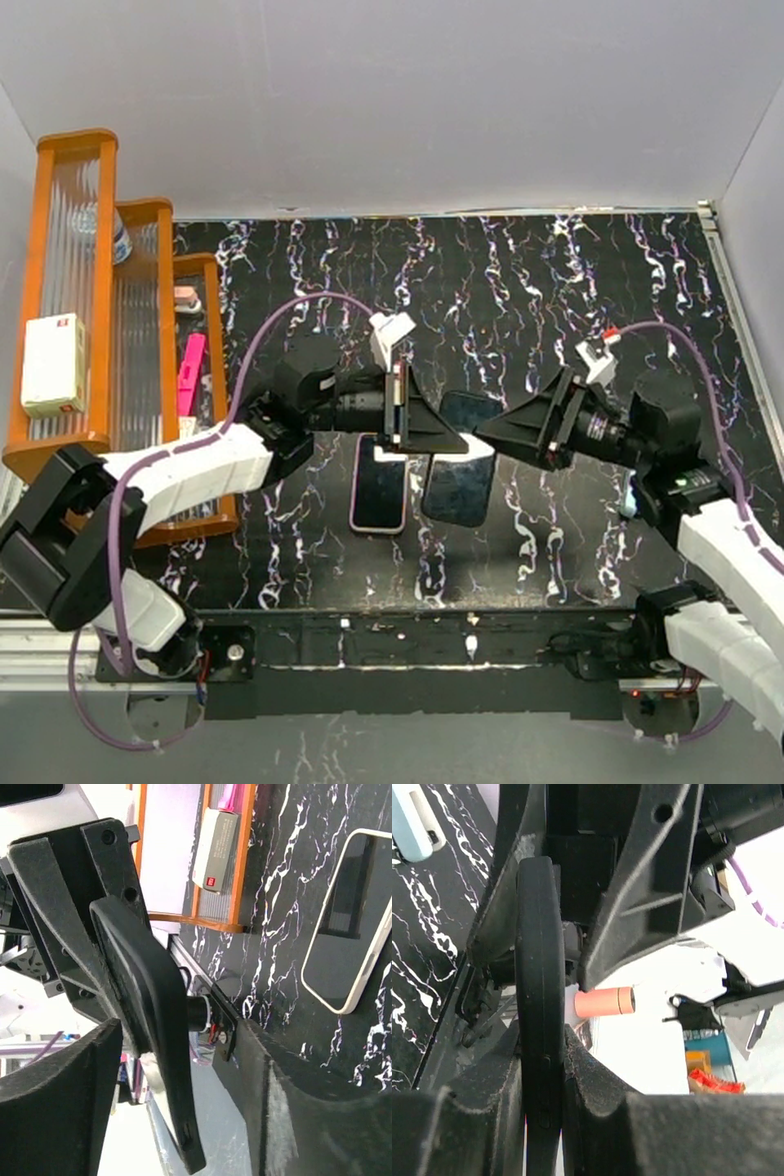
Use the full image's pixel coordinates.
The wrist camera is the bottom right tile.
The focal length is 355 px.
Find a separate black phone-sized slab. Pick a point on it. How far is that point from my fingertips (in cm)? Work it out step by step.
Where the fingertips would meet: pixel (542, 1025), depth: about 14.9 cm
Separate black phone-sized slab: pixel (539, 931), depth: about 8.5 cm
Forward = object depth - fingertip depth = 8.5 - 14.9 = -6.4 cm
Right of the fingertips: about 0.0 cm
Down from the fingertips: about -3.0 cm
Straight-line distance = sqrt(forward^2 + right^2 + down^2) = sqrt((-6.4)^2 + 0.0^2 + (-3.0)^2) = 7.1 cm
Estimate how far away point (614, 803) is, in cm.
17.1
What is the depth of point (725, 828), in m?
0.233
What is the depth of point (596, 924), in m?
0.144
